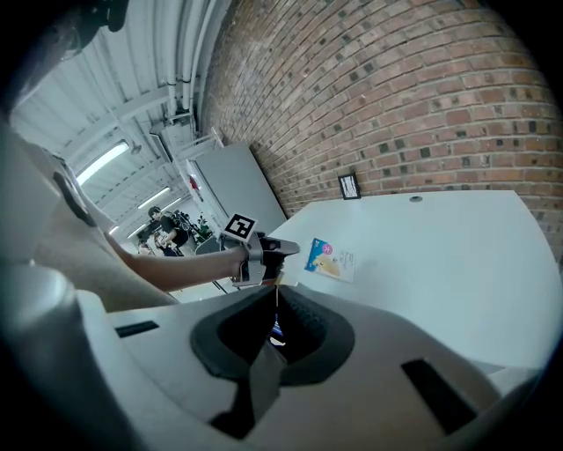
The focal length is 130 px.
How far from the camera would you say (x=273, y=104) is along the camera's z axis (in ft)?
2.46

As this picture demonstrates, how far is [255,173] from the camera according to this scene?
1.21 metres

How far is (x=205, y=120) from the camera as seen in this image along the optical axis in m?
1.62

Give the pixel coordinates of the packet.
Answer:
(330,261)

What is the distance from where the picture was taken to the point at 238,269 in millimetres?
263

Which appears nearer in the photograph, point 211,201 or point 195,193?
point 211,201

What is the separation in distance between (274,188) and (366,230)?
3.545 ft

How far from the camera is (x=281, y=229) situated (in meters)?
0.89

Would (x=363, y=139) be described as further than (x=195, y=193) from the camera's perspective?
No

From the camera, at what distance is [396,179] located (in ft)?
1.67

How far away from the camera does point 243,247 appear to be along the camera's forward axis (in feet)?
0.89

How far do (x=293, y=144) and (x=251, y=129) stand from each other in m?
0.52

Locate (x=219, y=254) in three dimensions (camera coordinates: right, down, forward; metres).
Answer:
(-0.122, 0.064, 0.258)

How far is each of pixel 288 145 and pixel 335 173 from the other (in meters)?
0.42

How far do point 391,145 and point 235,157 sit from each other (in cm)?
114.8

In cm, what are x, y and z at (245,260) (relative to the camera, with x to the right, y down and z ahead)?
(-6.8, 7.8, 27.0)

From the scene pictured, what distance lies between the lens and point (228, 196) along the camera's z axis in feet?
3.56
